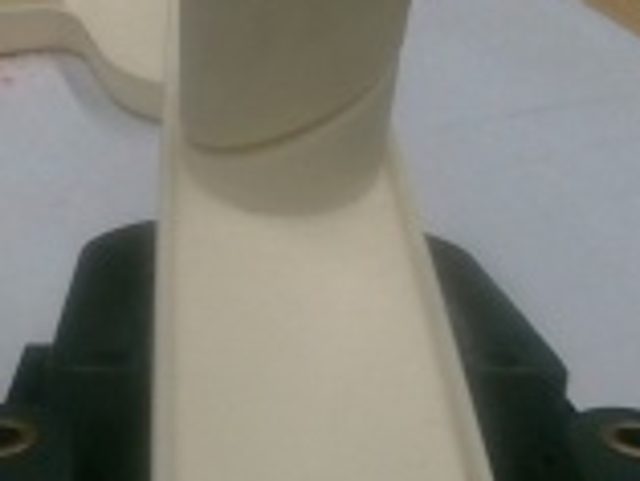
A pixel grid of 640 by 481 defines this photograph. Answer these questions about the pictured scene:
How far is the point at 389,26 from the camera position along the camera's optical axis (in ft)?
0.30

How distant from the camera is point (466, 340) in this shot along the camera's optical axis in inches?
3.50

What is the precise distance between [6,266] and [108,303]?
19.0cm

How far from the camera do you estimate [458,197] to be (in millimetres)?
337

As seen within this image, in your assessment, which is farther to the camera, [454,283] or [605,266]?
[605,266]

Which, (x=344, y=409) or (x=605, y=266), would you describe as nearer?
(x=344, y=409)

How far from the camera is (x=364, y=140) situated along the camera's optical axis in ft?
0.33

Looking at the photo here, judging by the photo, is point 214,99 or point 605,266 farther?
point 605,266

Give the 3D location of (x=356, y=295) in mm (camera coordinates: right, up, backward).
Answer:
(3, -6, -89)

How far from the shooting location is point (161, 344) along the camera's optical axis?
0.269 feet

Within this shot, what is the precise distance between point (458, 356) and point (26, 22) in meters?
0.32

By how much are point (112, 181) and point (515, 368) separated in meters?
0.24

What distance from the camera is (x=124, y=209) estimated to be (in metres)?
0.29

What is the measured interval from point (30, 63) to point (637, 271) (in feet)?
0.81

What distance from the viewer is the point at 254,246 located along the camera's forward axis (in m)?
0.09

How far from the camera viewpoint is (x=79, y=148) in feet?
1.04

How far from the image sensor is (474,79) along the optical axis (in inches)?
16.18

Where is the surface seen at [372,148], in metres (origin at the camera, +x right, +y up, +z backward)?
(0.005, 0.010, -0.100)

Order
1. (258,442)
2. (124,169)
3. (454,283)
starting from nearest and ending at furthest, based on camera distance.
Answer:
(258,442) < (454,283) < (124,169)

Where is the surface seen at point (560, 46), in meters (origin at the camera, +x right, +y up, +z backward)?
(0.114, 0.093, -0.452)

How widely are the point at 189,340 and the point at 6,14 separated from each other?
0.30 meters

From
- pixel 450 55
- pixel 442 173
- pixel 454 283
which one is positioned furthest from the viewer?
pixel 450 55

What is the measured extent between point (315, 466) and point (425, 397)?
0.01 m
